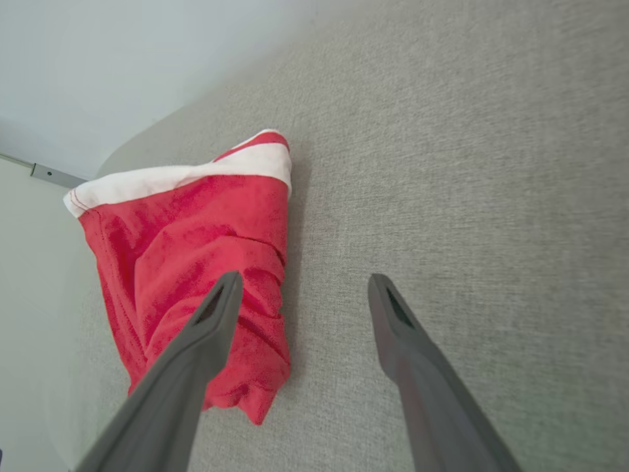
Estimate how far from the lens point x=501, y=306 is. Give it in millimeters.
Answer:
Approximately 128 millimeters.
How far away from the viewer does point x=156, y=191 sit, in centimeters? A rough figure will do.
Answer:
20 centimeters.
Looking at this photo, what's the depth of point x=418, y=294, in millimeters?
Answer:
The camera is 150 millimeters from point x=418, y=294.
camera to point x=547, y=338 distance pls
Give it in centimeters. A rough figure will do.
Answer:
Maybe 12 centimeters.
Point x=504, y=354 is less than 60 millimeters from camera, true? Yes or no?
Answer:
No.
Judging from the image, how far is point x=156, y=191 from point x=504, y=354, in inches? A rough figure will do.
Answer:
Somewhere around 8 inches.
